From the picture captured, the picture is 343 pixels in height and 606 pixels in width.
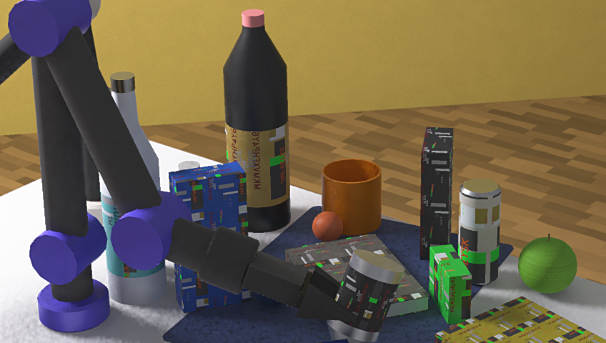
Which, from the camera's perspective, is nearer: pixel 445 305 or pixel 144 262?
pixel 144 262

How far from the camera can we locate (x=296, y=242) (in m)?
2.076

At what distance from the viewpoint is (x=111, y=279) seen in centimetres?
192.7

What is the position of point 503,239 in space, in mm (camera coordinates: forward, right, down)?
(3594, 482, 164)

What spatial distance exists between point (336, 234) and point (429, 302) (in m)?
0.201

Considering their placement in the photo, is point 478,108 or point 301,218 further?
point 478,108

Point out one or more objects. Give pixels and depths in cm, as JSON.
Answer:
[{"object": "box", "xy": [449, 284], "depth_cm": 183.8}, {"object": "mug", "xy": [353, 194], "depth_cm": 206.7}]

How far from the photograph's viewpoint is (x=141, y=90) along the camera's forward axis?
4.252 m

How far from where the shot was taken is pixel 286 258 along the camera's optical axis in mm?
2013

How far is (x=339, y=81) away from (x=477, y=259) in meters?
2.420

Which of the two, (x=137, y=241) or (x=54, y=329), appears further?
(x=54, y=329)

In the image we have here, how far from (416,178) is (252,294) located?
2025 mm

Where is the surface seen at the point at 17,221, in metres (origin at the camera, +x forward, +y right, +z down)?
(2.156, -0.412, 0.073)

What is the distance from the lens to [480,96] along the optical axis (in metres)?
4.397

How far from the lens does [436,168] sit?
196.2cm

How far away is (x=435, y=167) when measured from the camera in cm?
196.1

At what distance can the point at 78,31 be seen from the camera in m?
1.729

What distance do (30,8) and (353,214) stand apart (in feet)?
1.941
